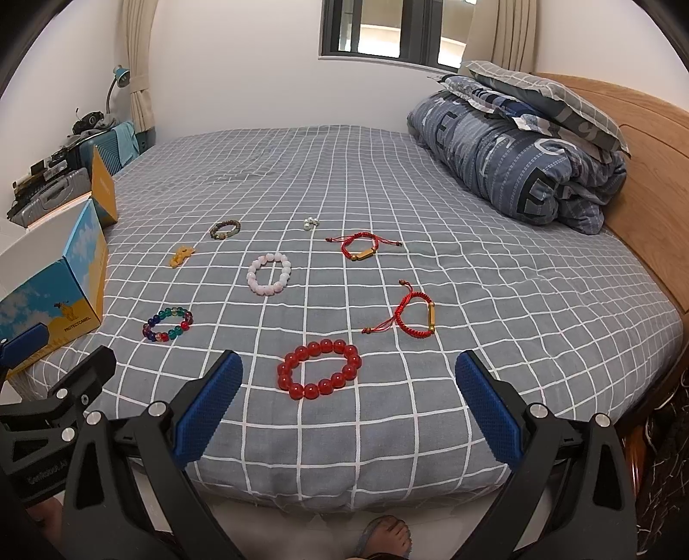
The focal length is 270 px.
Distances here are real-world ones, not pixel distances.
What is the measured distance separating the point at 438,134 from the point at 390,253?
706 mm

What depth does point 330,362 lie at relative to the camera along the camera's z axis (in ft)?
0.815

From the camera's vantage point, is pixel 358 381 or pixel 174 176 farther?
pixel 174 176

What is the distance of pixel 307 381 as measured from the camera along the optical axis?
0.227m

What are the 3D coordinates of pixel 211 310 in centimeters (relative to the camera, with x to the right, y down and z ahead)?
(-16.6, 3.5, 28.1)

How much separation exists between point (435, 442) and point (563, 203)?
743 mm

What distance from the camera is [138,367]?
201 millimetres

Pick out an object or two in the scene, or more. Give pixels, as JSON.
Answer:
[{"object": "headboard", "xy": [637, 181]}, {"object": "red bead bracelet", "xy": [321, 369]}]

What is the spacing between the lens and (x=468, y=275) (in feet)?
1.205

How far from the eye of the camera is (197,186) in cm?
66.0

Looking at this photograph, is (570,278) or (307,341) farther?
(570,278)

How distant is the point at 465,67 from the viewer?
824mm

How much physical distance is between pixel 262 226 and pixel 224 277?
0.150m

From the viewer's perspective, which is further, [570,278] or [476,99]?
[476,99]

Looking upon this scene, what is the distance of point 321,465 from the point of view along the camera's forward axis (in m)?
0.172

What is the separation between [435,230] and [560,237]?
0.375m

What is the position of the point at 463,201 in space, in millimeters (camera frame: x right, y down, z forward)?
(304, -217, 661)

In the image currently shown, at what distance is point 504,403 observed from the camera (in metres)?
0.071
